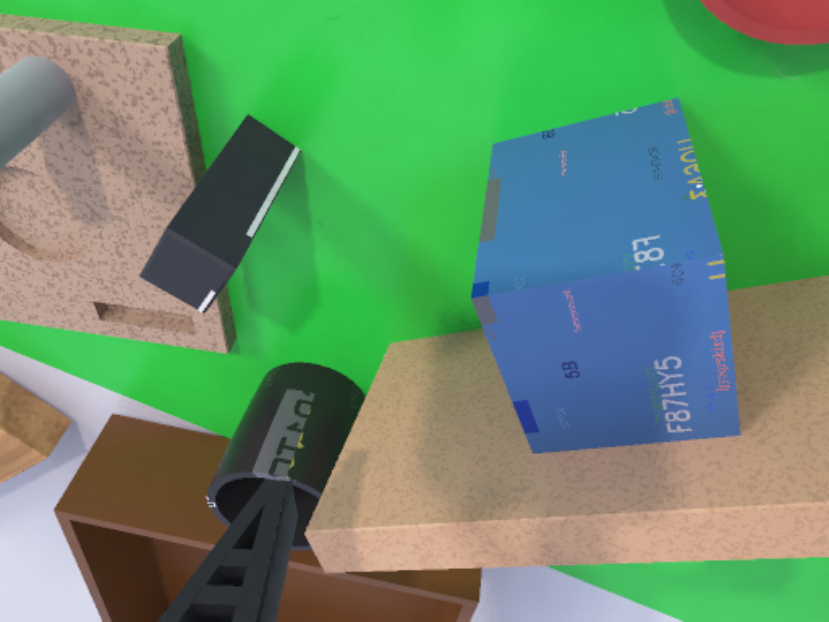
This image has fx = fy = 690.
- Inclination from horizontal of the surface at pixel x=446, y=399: 78°
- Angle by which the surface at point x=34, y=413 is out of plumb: 0°
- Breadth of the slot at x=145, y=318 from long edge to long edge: 0.9 cm
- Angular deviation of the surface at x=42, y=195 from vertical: 90°
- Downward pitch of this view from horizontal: 47°
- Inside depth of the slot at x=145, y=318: 0.6 cm
